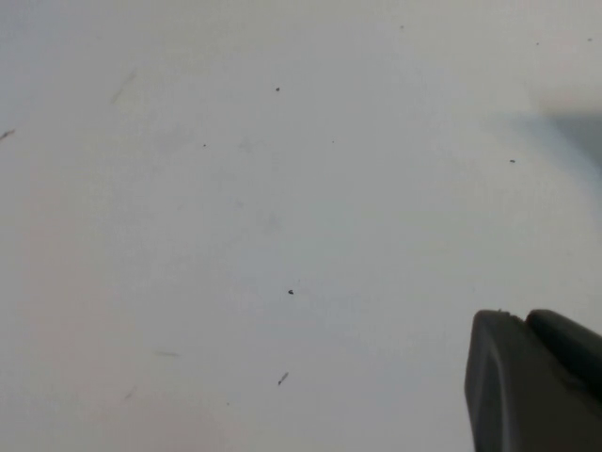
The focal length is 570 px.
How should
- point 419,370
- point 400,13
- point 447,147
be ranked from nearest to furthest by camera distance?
point 419,370 < point 447,147 < point 400,13

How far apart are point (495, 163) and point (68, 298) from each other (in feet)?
0.762

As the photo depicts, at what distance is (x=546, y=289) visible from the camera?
249 mm

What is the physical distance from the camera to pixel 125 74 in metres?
0.432

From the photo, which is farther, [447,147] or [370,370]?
[447,147]

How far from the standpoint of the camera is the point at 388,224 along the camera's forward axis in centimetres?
28.9

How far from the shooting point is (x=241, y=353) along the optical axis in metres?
0.246

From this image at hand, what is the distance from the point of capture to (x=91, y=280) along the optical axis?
28.7 centimetres

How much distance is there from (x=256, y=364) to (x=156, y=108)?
0.221 meters

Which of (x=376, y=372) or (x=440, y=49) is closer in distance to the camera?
(x=376, y=372)

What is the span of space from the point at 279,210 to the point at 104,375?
120 mm

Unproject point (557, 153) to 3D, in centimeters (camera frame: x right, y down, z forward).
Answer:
(14.0, -4.3, 30.8)

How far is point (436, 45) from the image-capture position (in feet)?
1.326

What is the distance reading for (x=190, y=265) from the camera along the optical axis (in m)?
0.286

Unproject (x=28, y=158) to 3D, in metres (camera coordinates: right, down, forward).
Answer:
(-0.172, -0.048, 0.368)

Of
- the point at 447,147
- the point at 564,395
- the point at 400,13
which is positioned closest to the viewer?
the point at 564,395

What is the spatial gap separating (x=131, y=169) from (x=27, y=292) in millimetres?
96

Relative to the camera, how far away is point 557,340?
0.096m

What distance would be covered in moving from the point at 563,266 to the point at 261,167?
0.555 ft

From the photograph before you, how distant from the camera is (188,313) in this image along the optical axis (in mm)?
266

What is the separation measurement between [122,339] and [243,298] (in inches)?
2.25

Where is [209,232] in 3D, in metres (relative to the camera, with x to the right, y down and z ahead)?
(-0.047, -0.001, 0.301)

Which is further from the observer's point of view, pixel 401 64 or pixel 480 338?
pixel 401 64
